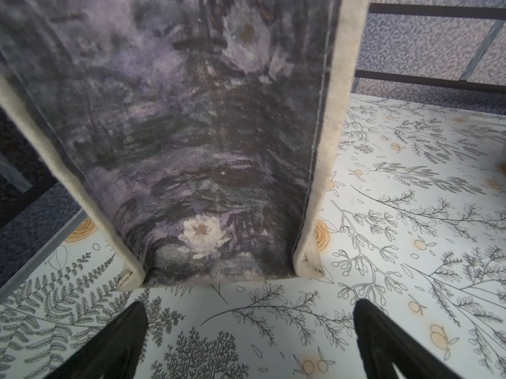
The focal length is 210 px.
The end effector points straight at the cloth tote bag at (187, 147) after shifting 3.7 centimeters to the left and 5.0 centimeters up.
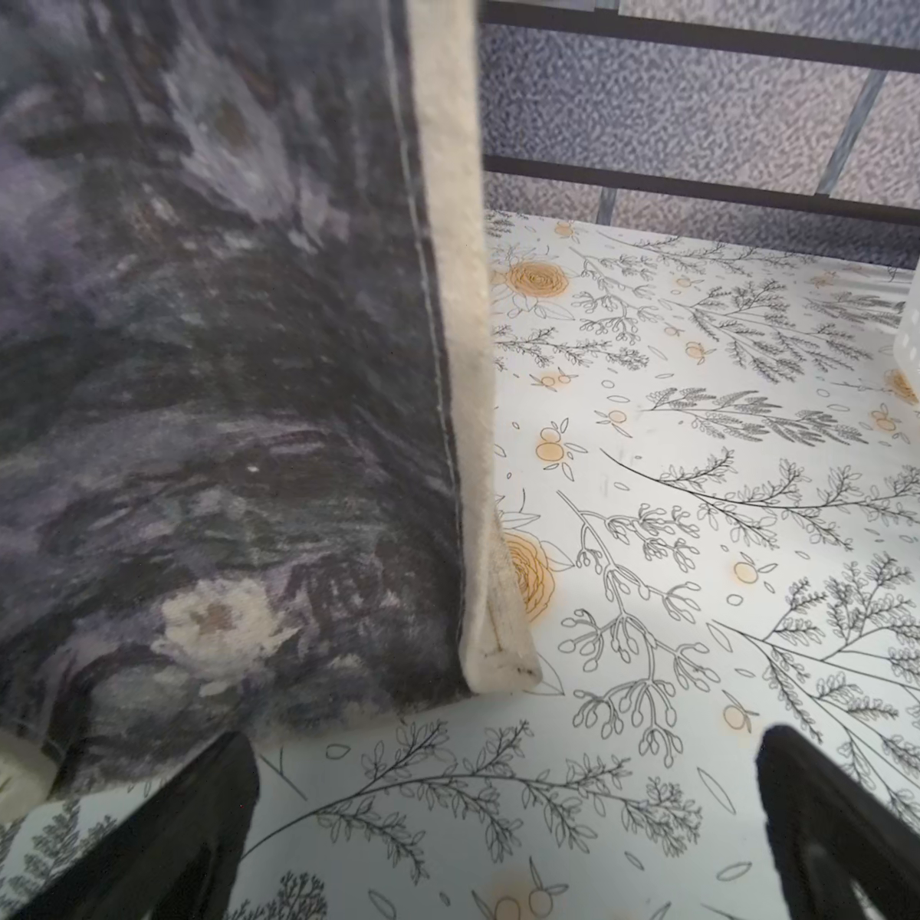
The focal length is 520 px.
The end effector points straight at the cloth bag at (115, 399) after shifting 8.4 centimeters to the left and 4.8 centimeters up.
